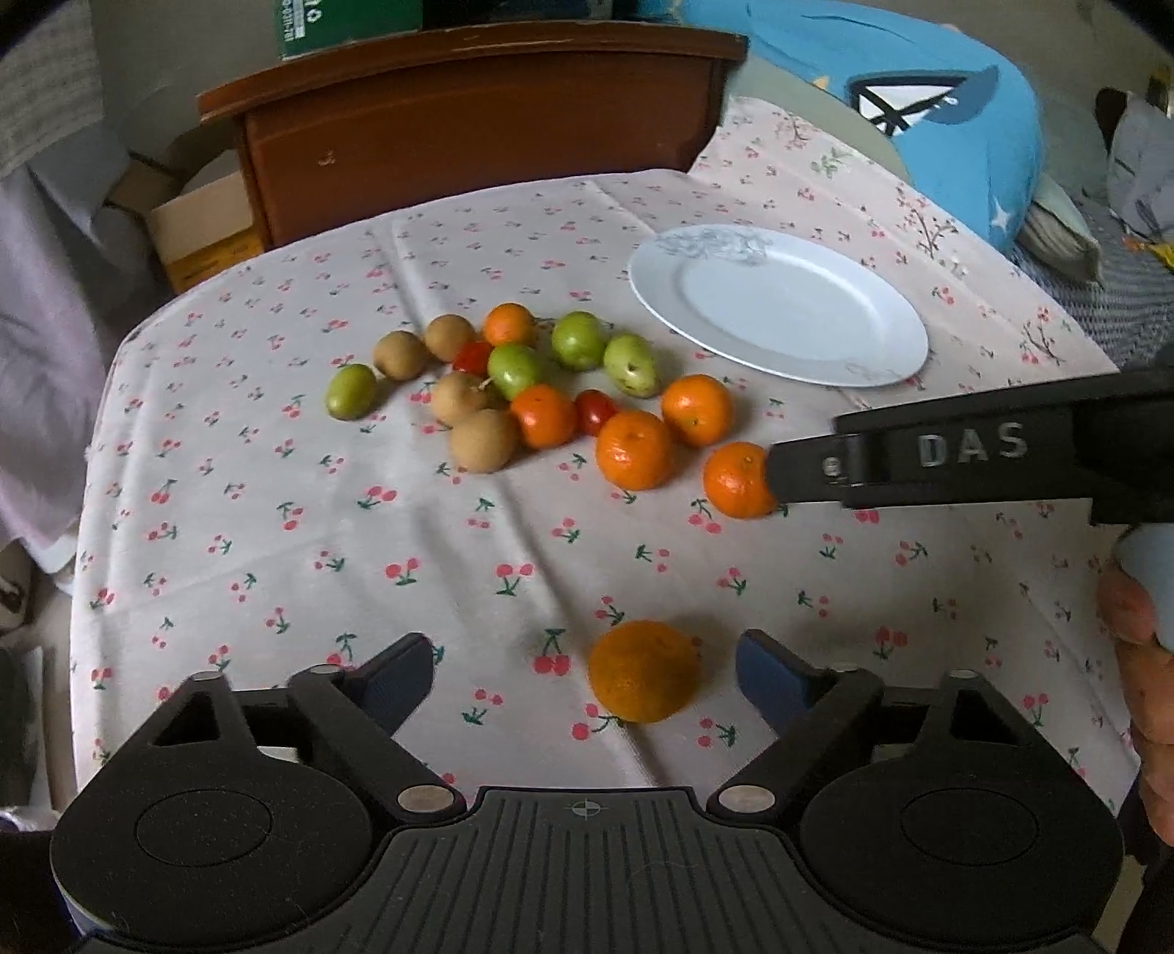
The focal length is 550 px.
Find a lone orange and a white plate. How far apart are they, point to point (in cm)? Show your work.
Lone orange: pixel (644, 680), depth ≈ 15.8 cm
White plate: pixel (777, 309), depth ≈ 33.3 cm
Offset across the image ≈ 21.3 cm
Depth offset = 33.3 - 15.8 = 17.5 cm
Straight-line distance = sqrt(offset across the image^2 + depth offset^2) = sqrt(21.3^2 + 17.5^2) = 27.6 cm
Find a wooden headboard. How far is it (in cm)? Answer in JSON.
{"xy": [469, 118], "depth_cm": 38.3}
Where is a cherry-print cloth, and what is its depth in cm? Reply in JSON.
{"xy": [293, 529], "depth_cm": 21.9}
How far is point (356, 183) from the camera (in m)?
0.39
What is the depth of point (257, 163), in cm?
33.0
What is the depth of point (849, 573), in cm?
21.0
